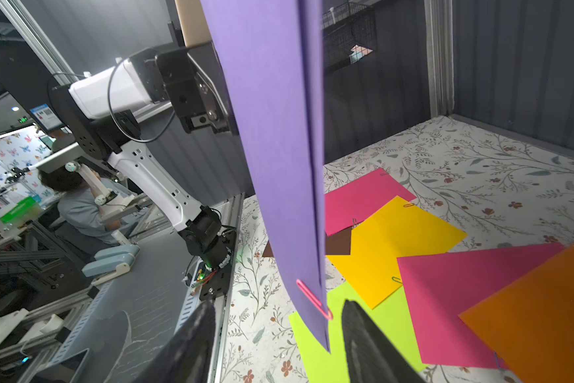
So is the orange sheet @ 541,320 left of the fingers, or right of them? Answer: Relative to the end effector, the orange sheet @ 541,320 falls on the right.
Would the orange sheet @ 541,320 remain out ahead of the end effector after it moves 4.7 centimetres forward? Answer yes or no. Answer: yes
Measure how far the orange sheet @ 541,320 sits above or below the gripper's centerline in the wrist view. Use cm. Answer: In the tool frame, the up-or-down offset from the tool line to the orange sheet @ 541,320 is 15.8 centimetres down.
